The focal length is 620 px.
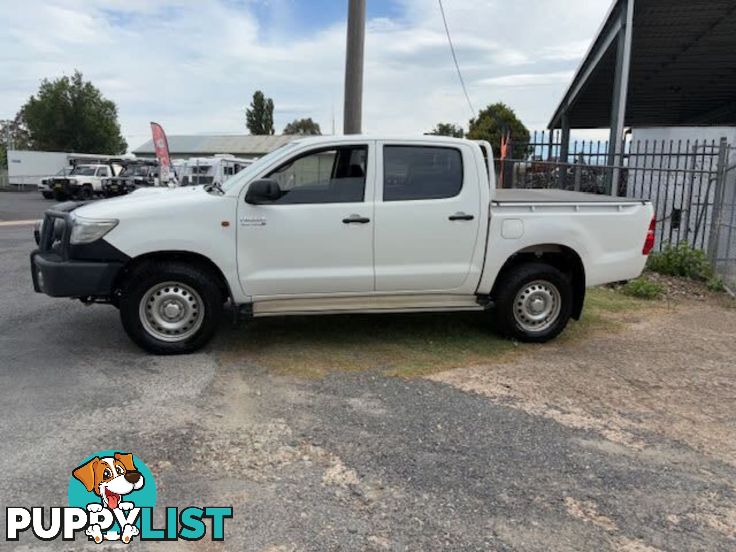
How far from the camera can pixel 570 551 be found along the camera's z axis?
281 cm

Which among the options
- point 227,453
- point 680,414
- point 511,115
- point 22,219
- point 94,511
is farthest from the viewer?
point 511,115

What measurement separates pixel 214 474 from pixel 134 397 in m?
1.35

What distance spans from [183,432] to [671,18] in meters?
13.2

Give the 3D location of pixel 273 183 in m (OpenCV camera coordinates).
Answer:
(-0.78, -0.76, 5.07)

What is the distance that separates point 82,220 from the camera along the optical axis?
16.4 ft

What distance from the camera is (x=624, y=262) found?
19.6 ft

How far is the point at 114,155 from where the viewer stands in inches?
1989

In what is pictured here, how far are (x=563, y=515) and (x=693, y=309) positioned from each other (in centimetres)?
553

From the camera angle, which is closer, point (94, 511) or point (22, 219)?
point (94, 511)

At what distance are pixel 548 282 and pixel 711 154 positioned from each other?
18.0 ft

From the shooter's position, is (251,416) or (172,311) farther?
(172,311)

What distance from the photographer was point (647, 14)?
40.7 feet

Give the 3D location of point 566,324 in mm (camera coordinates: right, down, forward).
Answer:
(1927, 468, 5992)

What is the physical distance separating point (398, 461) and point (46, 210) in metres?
4.26

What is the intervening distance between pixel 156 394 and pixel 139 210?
1.53 metres

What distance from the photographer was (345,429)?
4.03 metres

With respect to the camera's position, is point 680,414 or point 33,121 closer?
point 680,414

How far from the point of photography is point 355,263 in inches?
212

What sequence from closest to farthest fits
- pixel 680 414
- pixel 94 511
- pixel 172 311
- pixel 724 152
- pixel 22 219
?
pixel 94 511 < pixel 680 414 < pixel 172 311 < pixel 724 152 < pixel 22 219

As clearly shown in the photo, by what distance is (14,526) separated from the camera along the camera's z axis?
2.92m

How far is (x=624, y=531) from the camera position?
2.98 meters

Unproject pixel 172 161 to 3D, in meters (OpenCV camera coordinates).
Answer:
(-9.31, -5.45, 29.42)
